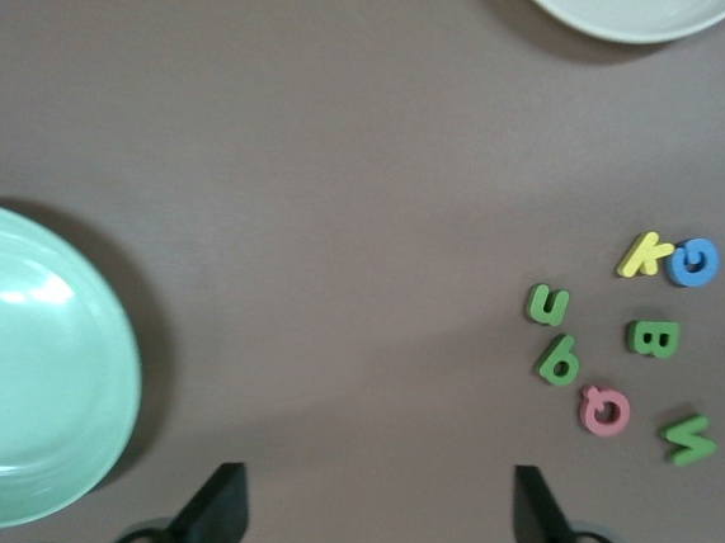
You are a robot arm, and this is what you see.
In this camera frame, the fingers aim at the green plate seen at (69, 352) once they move up.
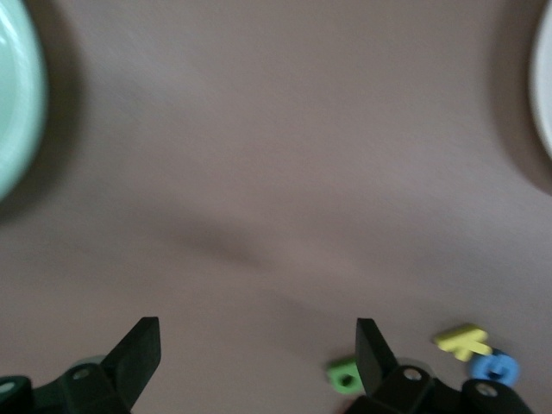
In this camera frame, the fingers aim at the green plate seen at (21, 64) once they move up.
